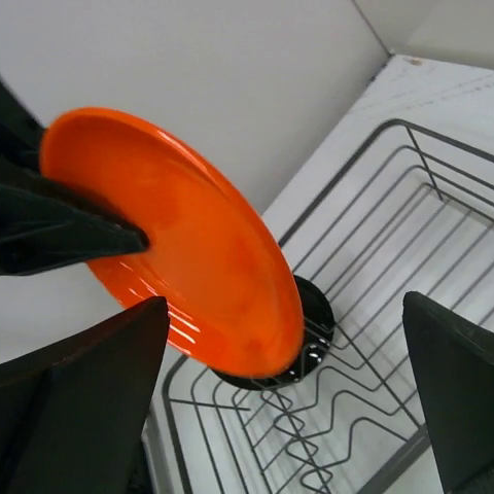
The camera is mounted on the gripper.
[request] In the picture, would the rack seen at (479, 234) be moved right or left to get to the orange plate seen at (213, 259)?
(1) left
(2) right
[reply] 1
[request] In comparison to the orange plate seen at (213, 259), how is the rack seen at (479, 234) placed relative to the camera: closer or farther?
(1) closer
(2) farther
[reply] 2
